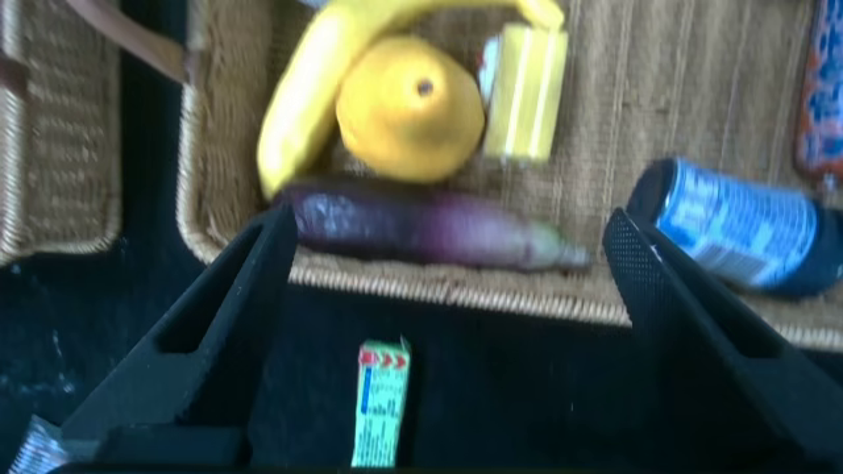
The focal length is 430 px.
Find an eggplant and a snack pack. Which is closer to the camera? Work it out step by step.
Eggplant: at (422, 225), depth ≈ 21.1 cm
Snack pack: at (380, 400), depth ≈ 24.9 cm
Comparison: 21.1 < 24.9
Closer to the camera: eggplant
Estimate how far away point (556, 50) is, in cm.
20.7
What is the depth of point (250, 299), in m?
0.093
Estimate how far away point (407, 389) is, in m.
0.267
